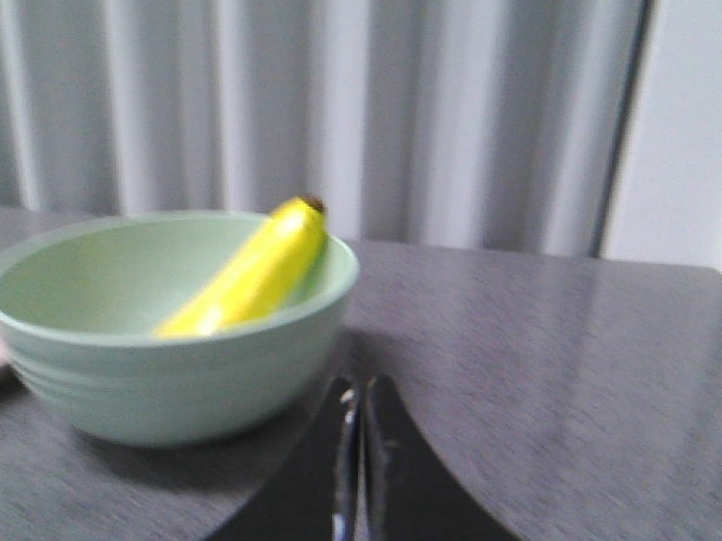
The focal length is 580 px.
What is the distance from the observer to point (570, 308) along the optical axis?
0.516 meters

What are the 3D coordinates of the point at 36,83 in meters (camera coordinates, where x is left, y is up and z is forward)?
(0.396, 0.228, 0.713)

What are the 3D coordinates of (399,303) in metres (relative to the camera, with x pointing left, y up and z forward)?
(-0.034, -0.029, 0.513)

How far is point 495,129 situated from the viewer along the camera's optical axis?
24.58 inches

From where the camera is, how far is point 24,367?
27.0 cm

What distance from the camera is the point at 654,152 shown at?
1.951ft

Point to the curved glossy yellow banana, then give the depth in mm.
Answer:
(253, 274), 360 mm

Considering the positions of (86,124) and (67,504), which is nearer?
(67,504)

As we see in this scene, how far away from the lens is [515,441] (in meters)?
0.340

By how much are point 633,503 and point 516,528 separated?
6.6 centimetres

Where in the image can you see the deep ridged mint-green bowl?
(157, 341)

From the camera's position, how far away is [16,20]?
0.681 meters

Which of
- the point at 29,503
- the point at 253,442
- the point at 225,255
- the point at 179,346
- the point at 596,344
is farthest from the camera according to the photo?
the point at 596,344

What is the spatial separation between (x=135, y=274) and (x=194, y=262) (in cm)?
4.0

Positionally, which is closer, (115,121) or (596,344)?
(596,344)

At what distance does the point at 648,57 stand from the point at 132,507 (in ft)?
1.908

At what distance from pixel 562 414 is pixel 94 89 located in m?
0.651

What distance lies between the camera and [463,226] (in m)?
0.673

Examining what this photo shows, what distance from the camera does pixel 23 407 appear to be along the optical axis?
0.352 meters
